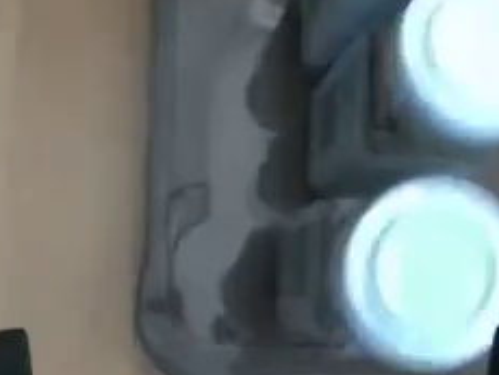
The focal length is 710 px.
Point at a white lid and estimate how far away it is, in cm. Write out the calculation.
Location: (432, 269)
Endpoints: (432, 178), (432, 371)
Apparent size = 371 − 178 = 193 px
Physical size ≈ 4.8 cm
Distance = focal length × physical size ÷ apparent size = 710 × 4.8 ÷ 193 = 17.7 cm
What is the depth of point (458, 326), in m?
0.17
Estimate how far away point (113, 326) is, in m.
0.28
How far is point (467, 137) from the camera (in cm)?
17.8
